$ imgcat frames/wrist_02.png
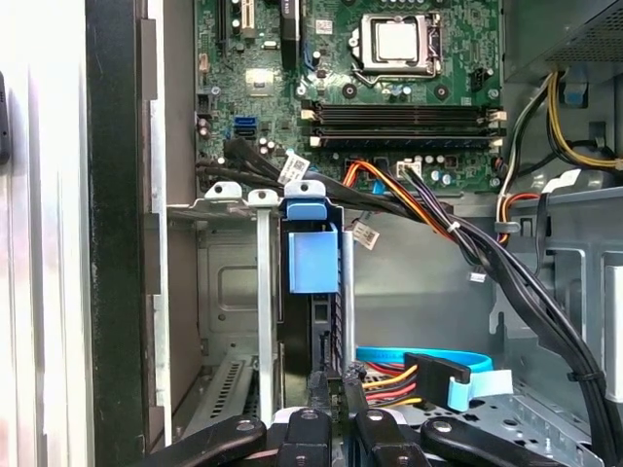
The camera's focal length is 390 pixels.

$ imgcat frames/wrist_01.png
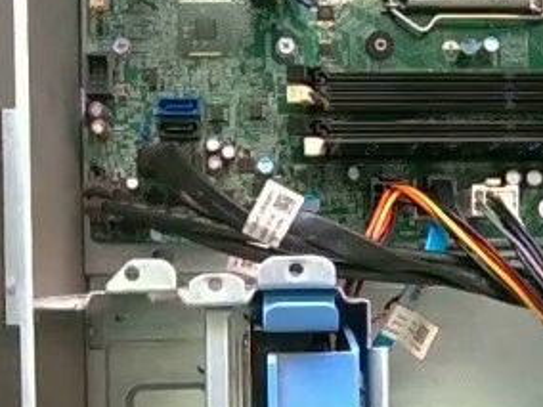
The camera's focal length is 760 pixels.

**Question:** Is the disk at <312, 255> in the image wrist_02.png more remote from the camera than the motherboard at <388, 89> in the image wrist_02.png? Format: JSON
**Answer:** {"result": false}

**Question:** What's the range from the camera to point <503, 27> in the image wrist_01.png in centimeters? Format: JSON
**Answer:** {"result_cm": 32.1}

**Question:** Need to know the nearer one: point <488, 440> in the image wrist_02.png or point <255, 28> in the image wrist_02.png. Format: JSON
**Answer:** {"result": "point <488, 440> in the image wrist_02.png"}

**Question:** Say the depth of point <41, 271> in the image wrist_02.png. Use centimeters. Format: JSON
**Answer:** {"result_cm": 30.9}

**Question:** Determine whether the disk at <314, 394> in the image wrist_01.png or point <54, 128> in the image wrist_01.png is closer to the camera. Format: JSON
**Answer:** {"result": "disk at <314, 394> in the image wrist_01.png"}

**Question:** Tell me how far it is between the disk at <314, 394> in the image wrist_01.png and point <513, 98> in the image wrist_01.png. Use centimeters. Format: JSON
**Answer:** {"result_cm": 19.0}

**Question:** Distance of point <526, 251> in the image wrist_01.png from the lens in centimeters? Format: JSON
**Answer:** {"result_cm": 26.3}

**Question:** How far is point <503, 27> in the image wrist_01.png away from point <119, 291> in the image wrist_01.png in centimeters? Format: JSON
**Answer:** {"result_cm": 22.3}

